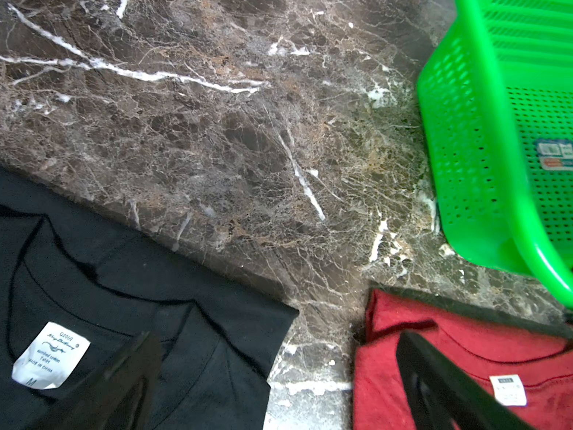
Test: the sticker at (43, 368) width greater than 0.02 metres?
yes

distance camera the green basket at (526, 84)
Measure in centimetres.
27.4

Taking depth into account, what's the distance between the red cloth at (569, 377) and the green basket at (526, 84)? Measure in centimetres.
27.2

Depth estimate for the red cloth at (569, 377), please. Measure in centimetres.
20.6

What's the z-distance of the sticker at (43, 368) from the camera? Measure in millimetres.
152

